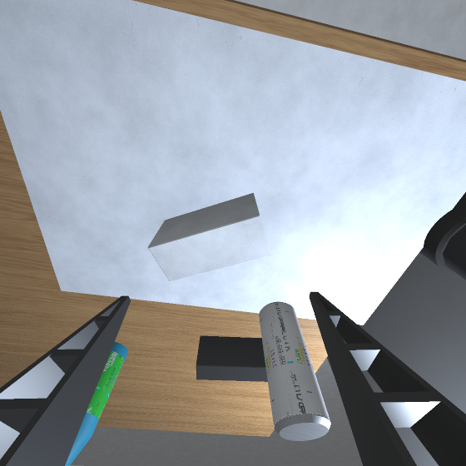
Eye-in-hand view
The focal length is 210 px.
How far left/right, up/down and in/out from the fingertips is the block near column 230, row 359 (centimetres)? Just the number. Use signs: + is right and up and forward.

(+0.5, -22.8, +8.2)

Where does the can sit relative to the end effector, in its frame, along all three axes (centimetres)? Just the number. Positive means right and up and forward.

(+6.7, -14.1, +2.0)

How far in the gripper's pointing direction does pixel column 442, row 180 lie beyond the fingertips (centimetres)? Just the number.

12.4

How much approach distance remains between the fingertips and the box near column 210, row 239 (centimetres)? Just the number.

6.7

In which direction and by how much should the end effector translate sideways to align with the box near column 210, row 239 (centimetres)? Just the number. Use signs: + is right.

-1.1

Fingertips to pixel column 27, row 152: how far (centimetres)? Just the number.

22.9

